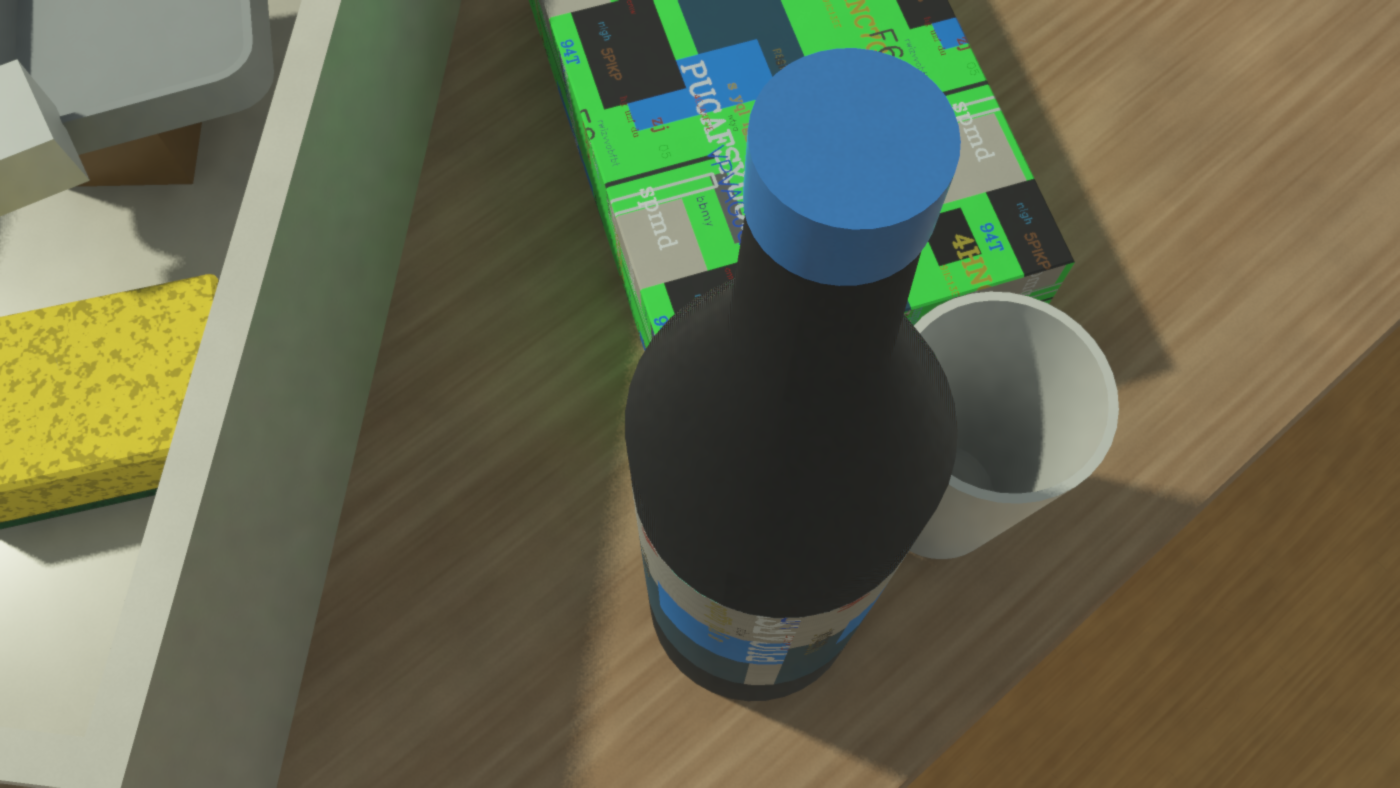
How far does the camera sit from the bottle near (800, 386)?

21.9 cm.

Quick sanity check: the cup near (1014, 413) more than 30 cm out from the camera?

Yes.

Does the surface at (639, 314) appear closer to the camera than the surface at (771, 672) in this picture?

No.

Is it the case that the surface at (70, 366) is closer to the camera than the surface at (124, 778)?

No.

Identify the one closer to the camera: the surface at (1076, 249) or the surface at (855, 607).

The surface at (855, 607).

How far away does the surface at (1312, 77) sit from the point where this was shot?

53.9 cm.

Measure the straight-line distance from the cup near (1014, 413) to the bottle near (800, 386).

22.9 cm.

